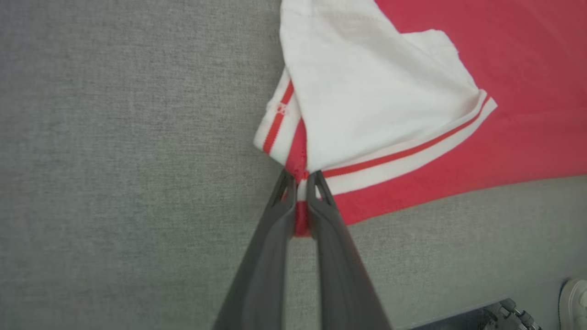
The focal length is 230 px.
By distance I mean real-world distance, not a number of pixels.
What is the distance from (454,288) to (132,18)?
0.268 metres

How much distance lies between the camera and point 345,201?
0.431 feet

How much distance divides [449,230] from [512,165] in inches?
2.96

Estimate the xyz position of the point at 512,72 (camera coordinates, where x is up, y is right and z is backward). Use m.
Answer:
(0.069, 0.180, -0.176)

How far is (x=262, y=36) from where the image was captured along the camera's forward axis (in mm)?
134

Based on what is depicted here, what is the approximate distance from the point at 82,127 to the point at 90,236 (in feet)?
0.184

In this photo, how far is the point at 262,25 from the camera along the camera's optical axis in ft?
0.443

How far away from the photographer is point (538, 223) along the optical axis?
172 millimetres

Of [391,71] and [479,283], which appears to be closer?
[391,71]

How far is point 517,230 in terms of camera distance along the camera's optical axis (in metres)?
0.166

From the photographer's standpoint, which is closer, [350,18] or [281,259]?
[281,259]

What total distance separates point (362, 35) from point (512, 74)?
14.8 centimetres

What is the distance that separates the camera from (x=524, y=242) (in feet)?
0.552

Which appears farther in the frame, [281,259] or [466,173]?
[466,173]

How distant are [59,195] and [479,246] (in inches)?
10.36

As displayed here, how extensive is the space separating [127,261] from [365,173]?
0.138 meters

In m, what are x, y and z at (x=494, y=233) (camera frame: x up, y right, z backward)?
(-0.058, 0.150, -0.161)

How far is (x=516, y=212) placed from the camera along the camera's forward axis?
166mm

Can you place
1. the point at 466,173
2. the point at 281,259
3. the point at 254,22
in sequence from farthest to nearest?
the point at 466,173 → the point at 254,22 → the point at 281,259

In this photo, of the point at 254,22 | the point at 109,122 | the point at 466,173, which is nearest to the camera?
the point at 109,122

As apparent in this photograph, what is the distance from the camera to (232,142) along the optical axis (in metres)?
0.125

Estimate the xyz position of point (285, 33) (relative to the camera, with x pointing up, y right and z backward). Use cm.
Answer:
(6.8, -0.4, -12.4)

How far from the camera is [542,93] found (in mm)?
178
